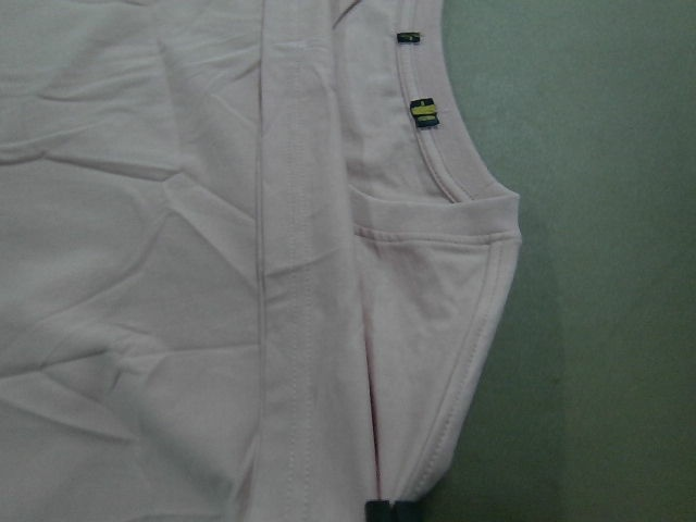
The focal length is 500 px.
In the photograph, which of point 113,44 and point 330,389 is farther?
point 113,44

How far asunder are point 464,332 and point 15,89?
0.868 ft

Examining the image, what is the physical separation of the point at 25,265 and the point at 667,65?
0.325 metres

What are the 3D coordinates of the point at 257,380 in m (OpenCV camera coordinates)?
(-0.038, 0.049, 0.205)

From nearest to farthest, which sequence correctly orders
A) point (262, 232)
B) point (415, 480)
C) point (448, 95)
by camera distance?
1. point (415, 480)
2. point (262, 232)
3. point (448, 95)

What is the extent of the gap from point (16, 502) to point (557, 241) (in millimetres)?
244

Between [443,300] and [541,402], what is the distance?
5.5 centimetres

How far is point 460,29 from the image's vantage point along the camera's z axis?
268 mm

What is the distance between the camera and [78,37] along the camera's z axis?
28.0 cm

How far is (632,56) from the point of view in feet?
0.839

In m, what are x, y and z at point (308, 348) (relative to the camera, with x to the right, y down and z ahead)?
(-0.017, 0.036, 0.203)

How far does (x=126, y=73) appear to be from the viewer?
0.269 metres

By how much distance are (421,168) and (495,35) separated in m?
0.091

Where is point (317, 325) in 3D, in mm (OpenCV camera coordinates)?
(-13, 27, 206)

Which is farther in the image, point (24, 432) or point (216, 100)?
point (216, 100)

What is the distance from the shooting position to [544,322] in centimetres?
20.9

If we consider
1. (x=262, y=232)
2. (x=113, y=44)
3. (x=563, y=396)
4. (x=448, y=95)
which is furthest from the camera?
(x=113, y=44)

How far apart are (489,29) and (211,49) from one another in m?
0.149

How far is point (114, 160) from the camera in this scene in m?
0.249

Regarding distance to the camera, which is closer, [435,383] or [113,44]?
[435,383]

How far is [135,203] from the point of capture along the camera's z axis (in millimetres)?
239

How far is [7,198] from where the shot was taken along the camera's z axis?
24.4 centimetres

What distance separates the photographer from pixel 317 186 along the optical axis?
23.5cm
